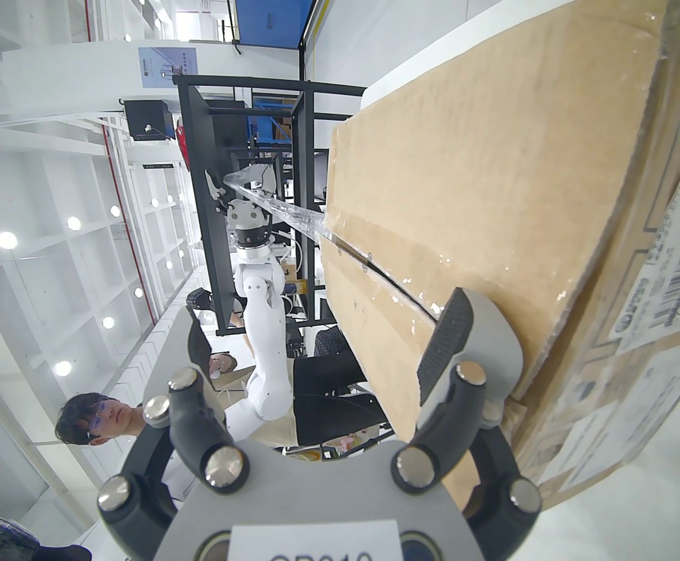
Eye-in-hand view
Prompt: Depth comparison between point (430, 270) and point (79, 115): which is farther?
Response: Point (79, 115)

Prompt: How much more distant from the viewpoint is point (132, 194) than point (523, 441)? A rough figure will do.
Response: 161 in

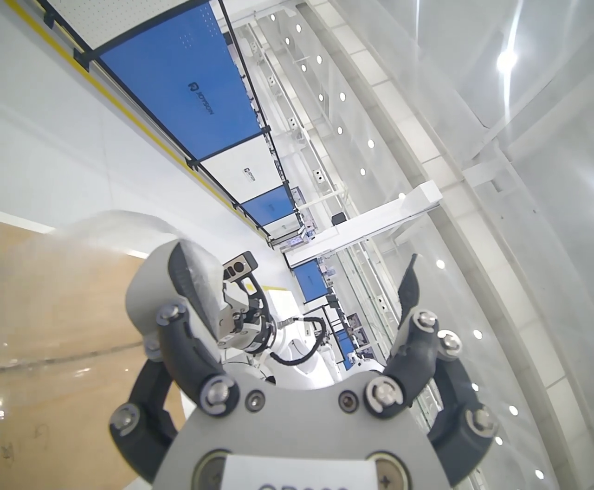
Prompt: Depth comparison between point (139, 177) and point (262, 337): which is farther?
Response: Point (139, 177)

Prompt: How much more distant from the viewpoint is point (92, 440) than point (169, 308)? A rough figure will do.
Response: 3 in

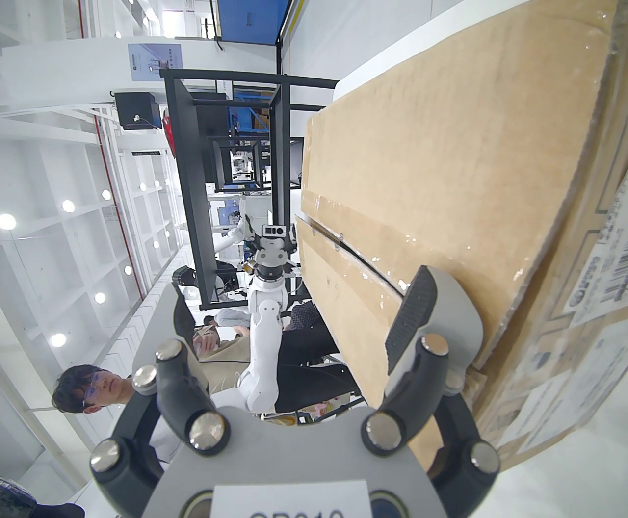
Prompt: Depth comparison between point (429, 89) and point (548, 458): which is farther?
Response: Point (548, 458)

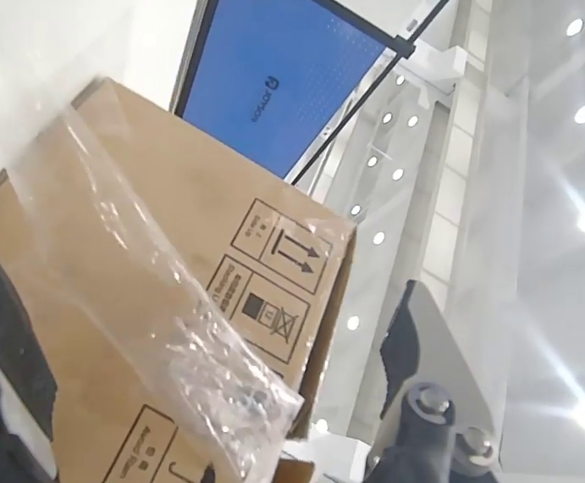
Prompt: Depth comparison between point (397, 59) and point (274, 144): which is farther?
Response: Point (274, 144)

